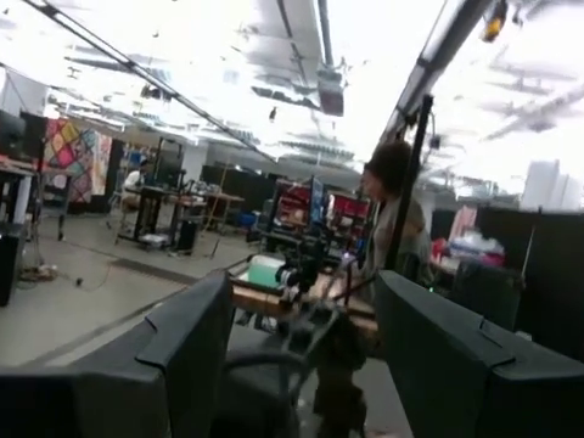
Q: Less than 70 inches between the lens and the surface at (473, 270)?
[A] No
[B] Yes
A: [A] No
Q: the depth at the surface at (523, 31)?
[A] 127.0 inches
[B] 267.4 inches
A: [A] 127.0 inches
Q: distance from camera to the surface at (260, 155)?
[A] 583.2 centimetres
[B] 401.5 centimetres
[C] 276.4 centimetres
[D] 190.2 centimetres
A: [A] 583.2 centimetres
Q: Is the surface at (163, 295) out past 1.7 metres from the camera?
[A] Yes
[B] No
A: [A] Yes
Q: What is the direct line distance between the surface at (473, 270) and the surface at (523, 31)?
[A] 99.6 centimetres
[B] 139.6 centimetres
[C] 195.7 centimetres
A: [C] 195.7 centimetres
